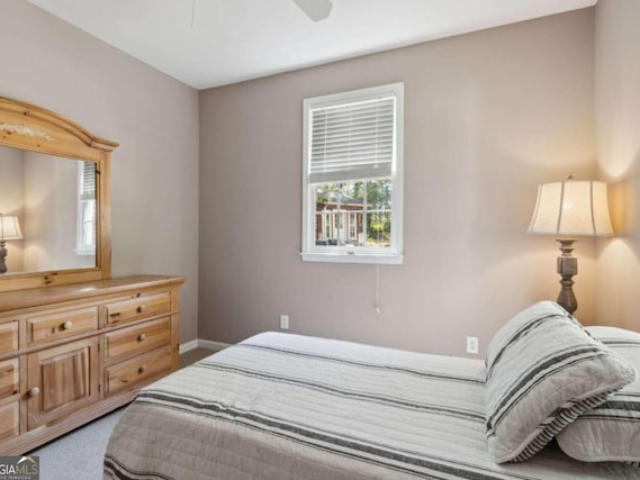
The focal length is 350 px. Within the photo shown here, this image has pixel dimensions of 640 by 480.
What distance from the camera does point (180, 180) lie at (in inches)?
140

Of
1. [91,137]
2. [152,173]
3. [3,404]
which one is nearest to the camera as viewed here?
[3,404]

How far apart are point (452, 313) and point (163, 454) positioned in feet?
7.23

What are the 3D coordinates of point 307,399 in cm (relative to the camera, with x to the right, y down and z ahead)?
(-4, 58, 127)

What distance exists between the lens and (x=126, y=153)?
9.92 ft

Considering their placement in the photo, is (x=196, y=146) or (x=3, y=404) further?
(x=196, y=146)

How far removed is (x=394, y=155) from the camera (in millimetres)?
2884

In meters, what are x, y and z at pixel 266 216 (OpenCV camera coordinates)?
(-0.52, -0.23, 3.39)

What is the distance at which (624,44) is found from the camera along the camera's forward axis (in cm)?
188

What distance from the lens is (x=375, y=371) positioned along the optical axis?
153cm

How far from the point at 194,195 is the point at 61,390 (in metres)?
2.13

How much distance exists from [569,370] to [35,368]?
2447 millimetres

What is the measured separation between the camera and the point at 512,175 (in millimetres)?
2533

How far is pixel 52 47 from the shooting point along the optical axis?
8.19 ft

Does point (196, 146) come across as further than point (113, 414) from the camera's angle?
Yes

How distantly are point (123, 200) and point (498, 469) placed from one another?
3.12 metres

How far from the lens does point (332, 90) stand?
312 centimetres

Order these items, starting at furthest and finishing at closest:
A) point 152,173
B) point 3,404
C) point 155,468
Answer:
point 152,173 → point 3,404 → point 155,468

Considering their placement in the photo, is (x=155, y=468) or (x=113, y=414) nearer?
(x=155, y=468)

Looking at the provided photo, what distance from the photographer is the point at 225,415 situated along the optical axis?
3.81 feet

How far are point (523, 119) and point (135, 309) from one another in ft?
10.1

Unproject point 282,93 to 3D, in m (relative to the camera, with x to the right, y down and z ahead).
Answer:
(-0.35, -1.38, 3.31)

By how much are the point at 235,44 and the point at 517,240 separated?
2.65 meters
